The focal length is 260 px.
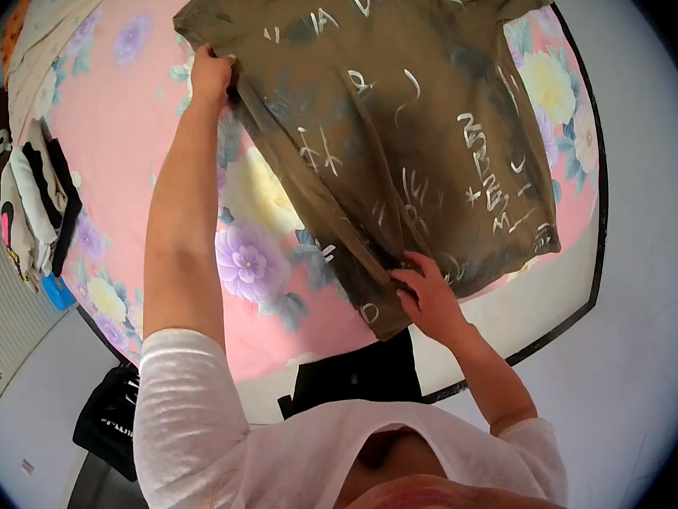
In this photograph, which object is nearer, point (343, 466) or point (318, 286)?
point (343, 466)

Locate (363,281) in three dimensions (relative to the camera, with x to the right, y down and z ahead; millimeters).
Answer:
(45, 48, 463)

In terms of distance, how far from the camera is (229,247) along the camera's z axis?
0.447m

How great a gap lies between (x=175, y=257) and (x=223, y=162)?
9.42 inches

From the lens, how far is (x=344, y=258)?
0.443 m

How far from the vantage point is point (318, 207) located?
37.0cm

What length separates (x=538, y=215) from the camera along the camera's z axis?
40.7 centimetres

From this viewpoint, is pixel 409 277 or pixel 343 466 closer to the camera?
pixel 343 466

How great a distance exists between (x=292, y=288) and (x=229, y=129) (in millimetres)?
303

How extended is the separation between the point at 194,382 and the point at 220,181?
1.099ft

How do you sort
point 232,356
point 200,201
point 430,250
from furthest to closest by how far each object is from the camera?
1. point 232,356
2. point 430,250
3. point 200,201

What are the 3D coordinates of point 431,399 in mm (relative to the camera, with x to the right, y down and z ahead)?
(589, 898, 1370)

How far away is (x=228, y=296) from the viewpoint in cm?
47.4

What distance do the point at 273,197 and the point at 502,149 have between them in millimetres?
402

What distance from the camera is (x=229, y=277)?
18.21 inches

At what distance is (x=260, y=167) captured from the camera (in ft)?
1.246

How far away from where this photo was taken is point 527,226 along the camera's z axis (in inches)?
16.24

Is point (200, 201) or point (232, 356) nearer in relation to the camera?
point (200, 201)

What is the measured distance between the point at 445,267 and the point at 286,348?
1.247 feet

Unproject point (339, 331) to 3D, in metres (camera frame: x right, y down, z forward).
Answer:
(0.003, 0.156, 0.514)

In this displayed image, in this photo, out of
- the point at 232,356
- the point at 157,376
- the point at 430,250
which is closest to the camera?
the point at 157,376

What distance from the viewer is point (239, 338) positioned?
527mm

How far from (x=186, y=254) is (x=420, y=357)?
1.714 metres
